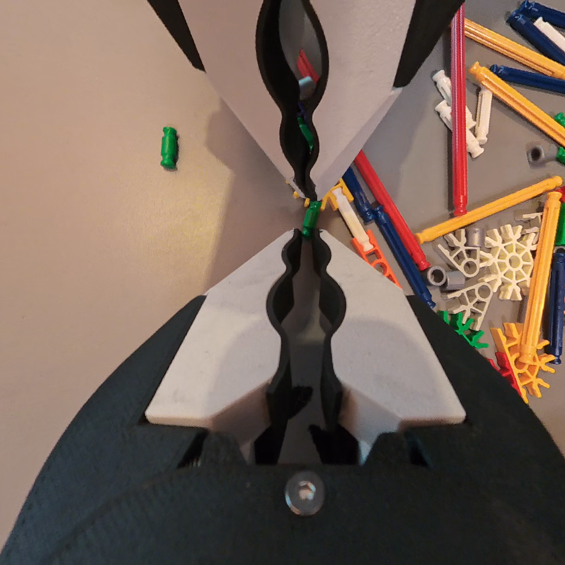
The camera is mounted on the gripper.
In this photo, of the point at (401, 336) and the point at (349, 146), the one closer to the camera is the point at (401, 336).
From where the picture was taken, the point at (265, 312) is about 0.09 m away.
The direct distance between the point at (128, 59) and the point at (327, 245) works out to 0.13 m.
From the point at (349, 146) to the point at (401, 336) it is 0.06 m.
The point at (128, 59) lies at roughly 0.15 m from the camera.
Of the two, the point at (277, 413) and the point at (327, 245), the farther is the point at (327, 245).
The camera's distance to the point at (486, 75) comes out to 0.15 m.
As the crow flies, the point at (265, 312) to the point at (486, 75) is 0.17 m.
